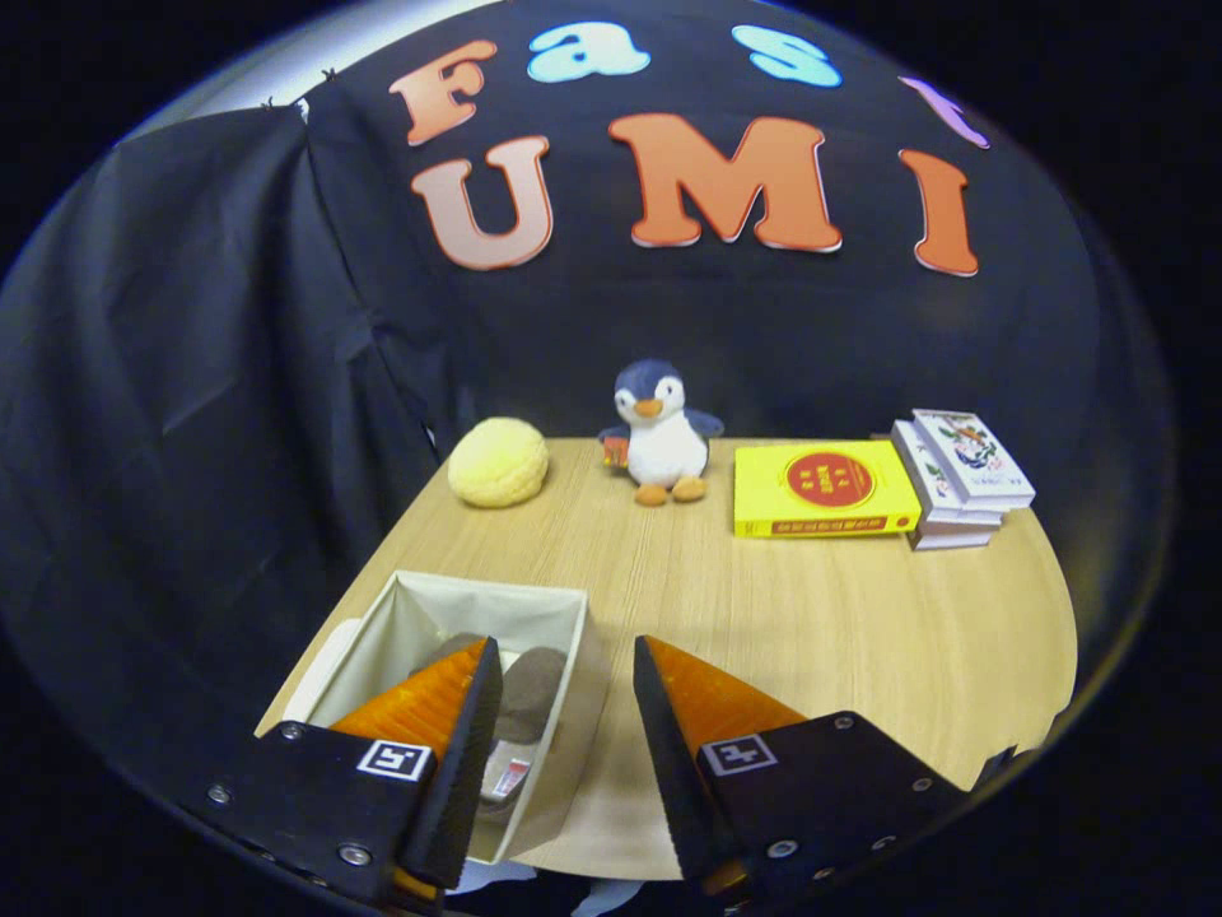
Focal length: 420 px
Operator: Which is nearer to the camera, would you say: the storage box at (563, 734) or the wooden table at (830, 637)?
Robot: The storage box
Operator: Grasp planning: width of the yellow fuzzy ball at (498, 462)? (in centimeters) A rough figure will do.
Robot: About 16 centimeters
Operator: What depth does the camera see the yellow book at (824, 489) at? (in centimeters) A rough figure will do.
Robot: About 49 centimeters
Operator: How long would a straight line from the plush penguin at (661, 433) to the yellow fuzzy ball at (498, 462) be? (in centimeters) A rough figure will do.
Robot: About 24 centimeters
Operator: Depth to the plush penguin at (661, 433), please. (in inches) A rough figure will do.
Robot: About 23 inches
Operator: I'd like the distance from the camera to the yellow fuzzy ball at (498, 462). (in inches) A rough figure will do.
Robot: About 24 inches
